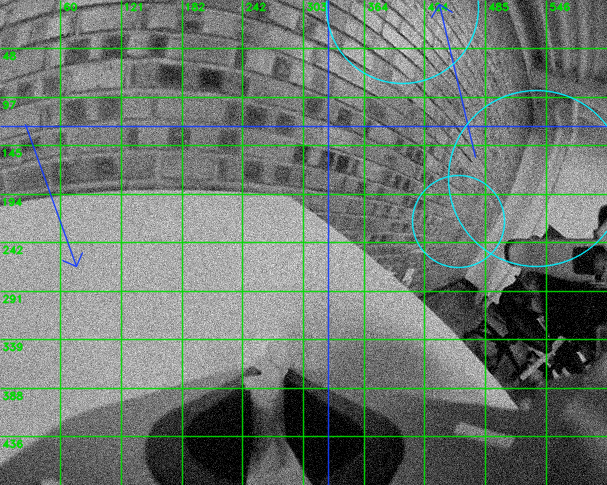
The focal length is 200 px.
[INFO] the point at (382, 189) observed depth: 72.1cm
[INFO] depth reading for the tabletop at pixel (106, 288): 12.4cm
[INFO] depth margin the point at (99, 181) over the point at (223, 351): 15.3cm
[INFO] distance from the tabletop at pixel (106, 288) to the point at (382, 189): 78.7cm
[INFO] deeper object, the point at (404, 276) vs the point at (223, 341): the point at (404, 276)
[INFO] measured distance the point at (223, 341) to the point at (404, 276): 130.3cm
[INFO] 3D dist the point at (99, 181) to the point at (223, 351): 43.7cm
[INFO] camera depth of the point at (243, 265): 21.6cm
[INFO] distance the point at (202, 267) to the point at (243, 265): 4.6cm
